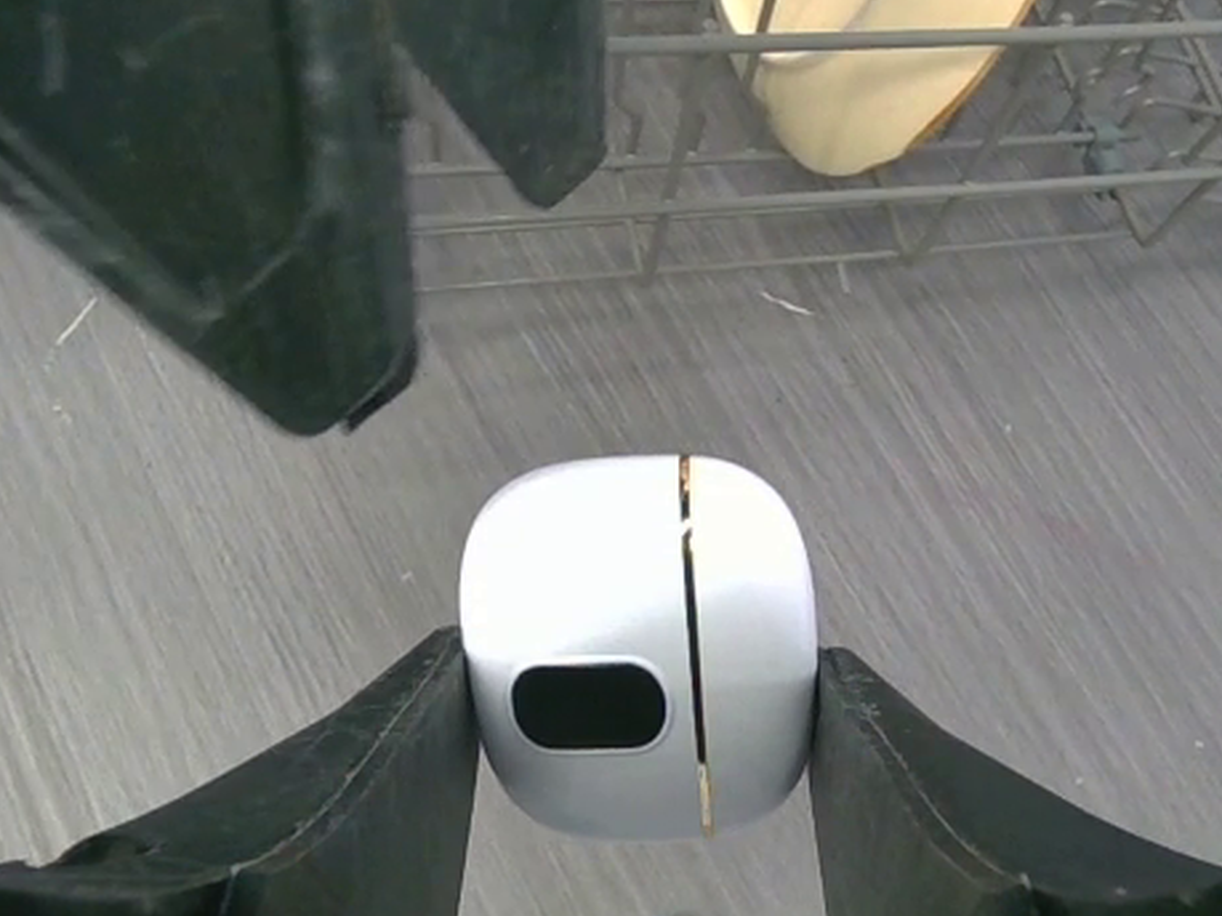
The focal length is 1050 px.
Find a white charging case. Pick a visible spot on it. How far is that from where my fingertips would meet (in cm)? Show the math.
Where the fingertips would meet: pixel (642, 668), depth ≈ 14.9 cm
White charging case: pixel (637, 648), depth ≈ 12.3 cm
Forward = object depth - fingertip depth = 12.3 - 14.9 = -2.6 cm
Right of the fingertips ≈ 0.0 cm
Down from the fingertips ≈ -0.5 cm
Straight-line distance = √(forward² + right² + down²) = √((-2.6)² + 0.0² + (-0.5)²) = 2.6 cm
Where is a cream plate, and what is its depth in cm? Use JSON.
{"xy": [887, 9], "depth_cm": 32.2}
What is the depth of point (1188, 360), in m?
0.481
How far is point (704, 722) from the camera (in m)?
0.127
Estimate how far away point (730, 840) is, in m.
0.390
